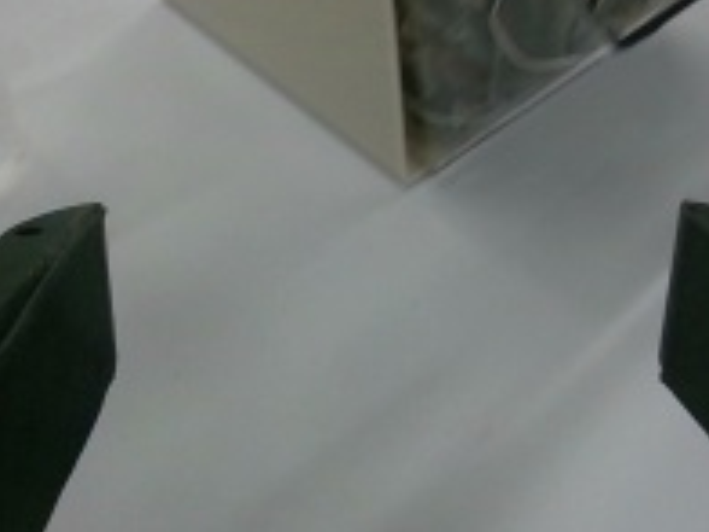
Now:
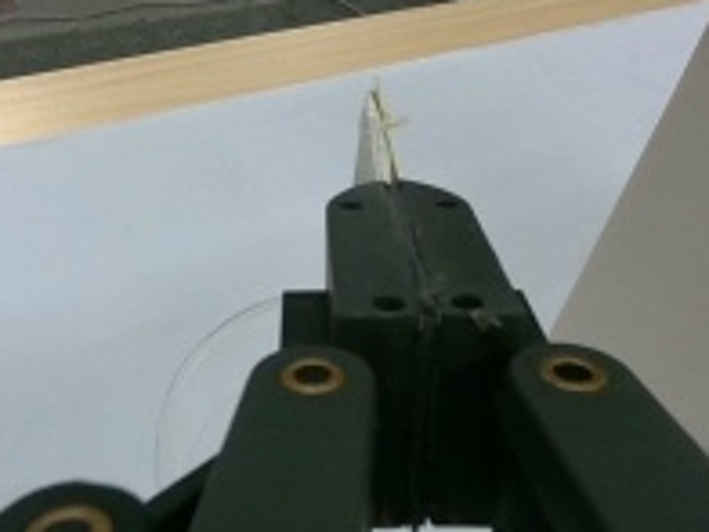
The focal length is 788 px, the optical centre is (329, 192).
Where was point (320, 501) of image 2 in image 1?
on the gripper
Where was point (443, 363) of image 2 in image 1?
moved
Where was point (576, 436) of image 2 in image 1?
on the gripper
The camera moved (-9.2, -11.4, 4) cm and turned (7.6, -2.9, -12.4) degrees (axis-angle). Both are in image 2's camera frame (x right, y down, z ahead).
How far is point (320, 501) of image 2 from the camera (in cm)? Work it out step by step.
Match in image 1: it moves with the camera, so can't triangulate
Estimated depth: about 5.6 cm
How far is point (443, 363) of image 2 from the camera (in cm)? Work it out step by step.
Match in image 1: it moved, so can't triangulate
Estimated depth: about 8.1 cm
